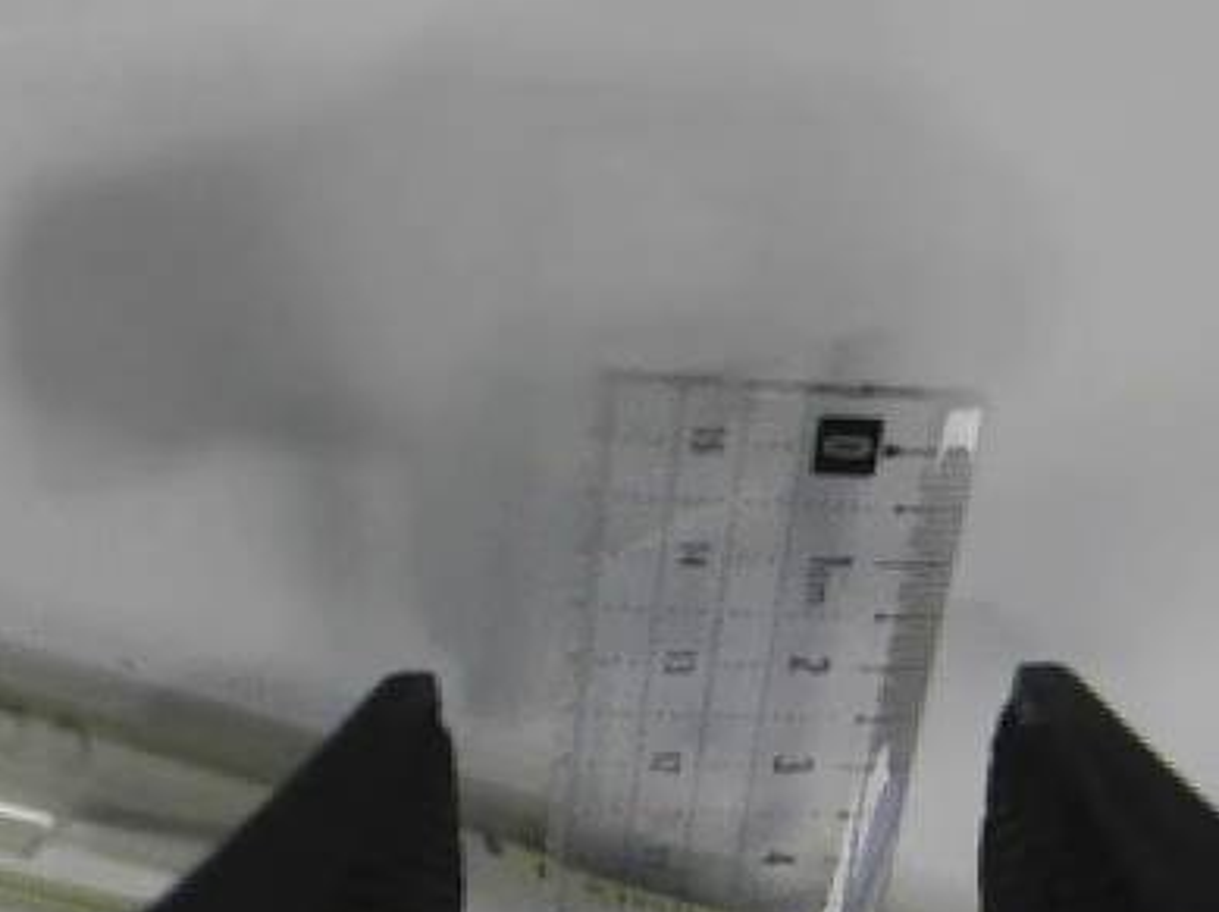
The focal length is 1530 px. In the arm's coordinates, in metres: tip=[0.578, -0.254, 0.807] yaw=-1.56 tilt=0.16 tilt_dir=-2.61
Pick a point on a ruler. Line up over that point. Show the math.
Ruler: at (775, 521)
Where the gripper would land: (707, 654)
Gap right in the image ≈ 0.005 m
Gap up in the image ≈ 0.012 m
Image right, in the arm's axes = (cos(yaw), sin(yaw)) = (cos(-1.56), sin(-1.56)) = (0.011, -1.000)
Image up, in the arm's axes = (-sin(yaw), cos(yaw)) = (1.000, 0.011)
Move = gap right × image right + gap up × image up = 0.005 × (0.011, -1.000) + 0.012 × (1.000, 0.011) = (0.012, -0.005) m
Goal = tip + move = (0.578, -0.254) + (0.012, -0.005) = (0.590, -0.259) m
Distance to move = √(0.012² + (-0.005)²) = 0.013 m
Lined up to begin with (within 0.02 m)? 0.013 < 0.02, so yes
